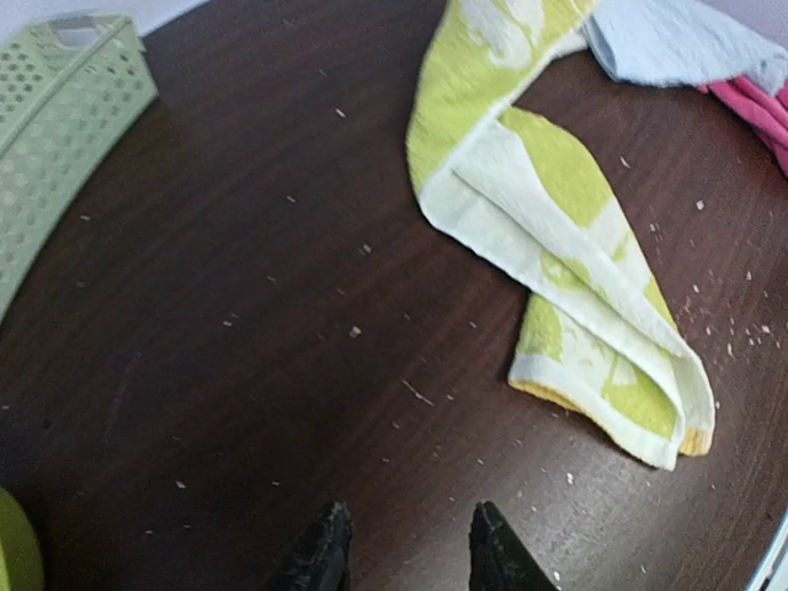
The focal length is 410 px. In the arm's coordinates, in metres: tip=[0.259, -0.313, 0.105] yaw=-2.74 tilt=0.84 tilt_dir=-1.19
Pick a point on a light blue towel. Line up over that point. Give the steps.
Light blue towel: at (647, 42)
Where the gripper would land: (402, 502)
Error right in the image ≈ 0.224 m
Error up in the image ≈ 0.356 m
Image right, in the arm's axes = (cos(yaw), sin(yaw)) = (cos(-2.74), sin(-2.74)) = (-0.920, -0.391)
Image up, in the arm's axes = (-sin(yaw), cos(yaw)) = (0.391, -0.920)
Move = error right × image right + error up × image up = 0.224 × (-0.920, -0.391) + 0.356 × (0.391, -0.920) = (-0.067, -0.415) m
Goal = tip + move = (0.259, -0.313) + (-0.067, -0.415) = (0.192, -0.728) m
Length of the move = √((-0.067)² + (-0.415)²) = 0.420 m
Already lined up (within 0.02 m)? 0.420 ≥ 0.02, so no
